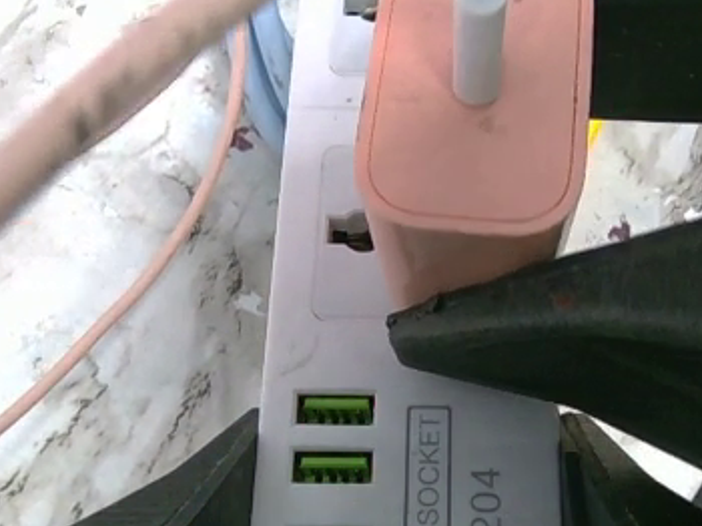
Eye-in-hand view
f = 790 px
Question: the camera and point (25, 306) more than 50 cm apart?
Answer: nope

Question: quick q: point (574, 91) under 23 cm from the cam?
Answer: yep

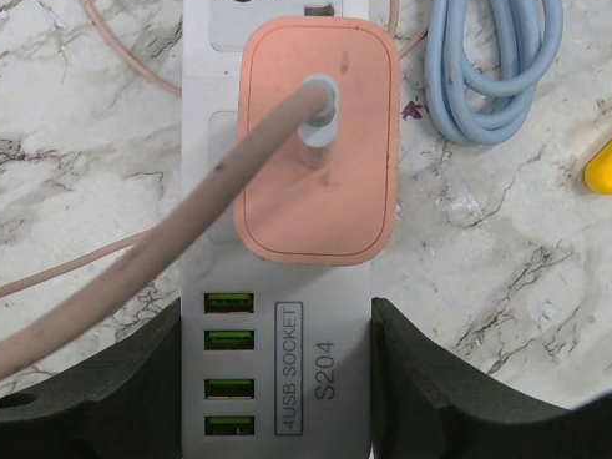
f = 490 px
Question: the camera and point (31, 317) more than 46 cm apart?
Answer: nope

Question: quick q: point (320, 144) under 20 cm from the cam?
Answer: yep

